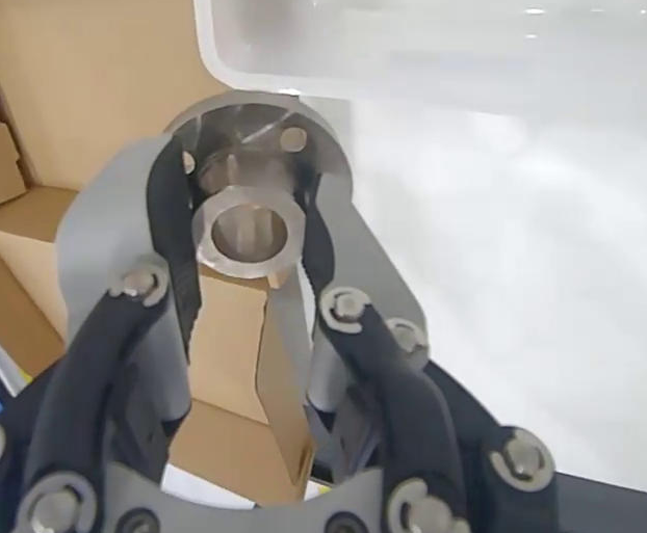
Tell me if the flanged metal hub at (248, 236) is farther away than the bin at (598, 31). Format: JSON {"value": false}
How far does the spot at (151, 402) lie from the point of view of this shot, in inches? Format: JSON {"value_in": 3.8}
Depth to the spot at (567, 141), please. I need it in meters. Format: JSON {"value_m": 0.277}
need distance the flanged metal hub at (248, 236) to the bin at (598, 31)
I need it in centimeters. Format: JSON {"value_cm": 20.5}
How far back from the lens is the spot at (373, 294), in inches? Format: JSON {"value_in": 4.0}
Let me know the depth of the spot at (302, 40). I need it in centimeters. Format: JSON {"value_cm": 27.2}
